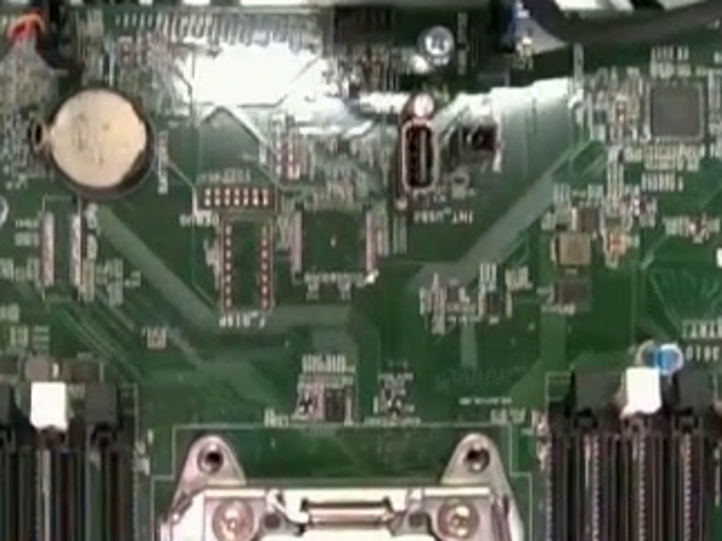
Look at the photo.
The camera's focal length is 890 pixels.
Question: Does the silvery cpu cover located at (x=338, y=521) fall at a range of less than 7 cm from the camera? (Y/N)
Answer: N.

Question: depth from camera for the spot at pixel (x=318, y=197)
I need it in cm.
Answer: 19.1 cm.

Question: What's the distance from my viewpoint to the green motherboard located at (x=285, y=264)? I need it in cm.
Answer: 18.8 cm.

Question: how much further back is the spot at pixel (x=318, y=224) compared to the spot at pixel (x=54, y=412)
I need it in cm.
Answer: 2.6 cm.

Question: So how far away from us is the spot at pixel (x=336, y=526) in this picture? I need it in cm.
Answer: 17.7 cm.

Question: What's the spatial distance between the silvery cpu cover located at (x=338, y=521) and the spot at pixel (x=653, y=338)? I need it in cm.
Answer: 7.8 cm.

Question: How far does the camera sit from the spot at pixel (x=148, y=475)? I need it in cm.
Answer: 18.1 cm.

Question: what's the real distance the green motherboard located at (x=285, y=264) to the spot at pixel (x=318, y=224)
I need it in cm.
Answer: 1.1 cm.

